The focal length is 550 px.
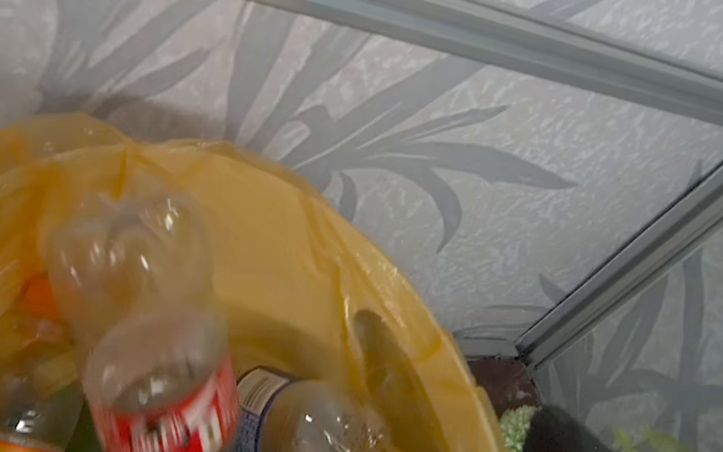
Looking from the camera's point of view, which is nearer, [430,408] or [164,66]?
[430,408]

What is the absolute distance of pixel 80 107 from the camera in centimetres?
34.4

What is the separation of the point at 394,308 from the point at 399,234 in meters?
0.28

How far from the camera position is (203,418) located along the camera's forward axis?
8.63 inches

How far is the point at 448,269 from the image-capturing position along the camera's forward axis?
655 millimetres

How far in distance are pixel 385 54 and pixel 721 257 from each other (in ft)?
1.49

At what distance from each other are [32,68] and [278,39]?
162 mm

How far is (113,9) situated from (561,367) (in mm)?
708

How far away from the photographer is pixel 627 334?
746 mm

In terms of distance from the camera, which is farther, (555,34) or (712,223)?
(712,223)

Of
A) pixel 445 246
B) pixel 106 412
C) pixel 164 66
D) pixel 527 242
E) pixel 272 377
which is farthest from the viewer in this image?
pixel 527 242

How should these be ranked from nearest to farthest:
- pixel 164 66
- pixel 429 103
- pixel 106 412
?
pixel 106 412 → pixel 164 66 → pixel 429 103

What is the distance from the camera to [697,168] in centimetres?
64.4

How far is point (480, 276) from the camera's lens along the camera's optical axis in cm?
68.9

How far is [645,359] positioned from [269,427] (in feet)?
1.84

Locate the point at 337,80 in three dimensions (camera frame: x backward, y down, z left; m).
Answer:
(-0.404, -0.101, 0.019)

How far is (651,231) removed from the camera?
0.69 metres

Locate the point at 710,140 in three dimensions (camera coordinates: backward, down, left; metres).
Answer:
(-0.612, -0.085, -0.331)

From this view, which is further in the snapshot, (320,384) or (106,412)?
(320,384)

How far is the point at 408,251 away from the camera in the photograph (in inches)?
23.87

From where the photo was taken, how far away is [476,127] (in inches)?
19.39

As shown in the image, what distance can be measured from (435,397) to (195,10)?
0.24 m

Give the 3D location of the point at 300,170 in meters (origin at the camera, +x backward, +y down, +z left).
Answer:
(-0.464, -0.044, 0.053)
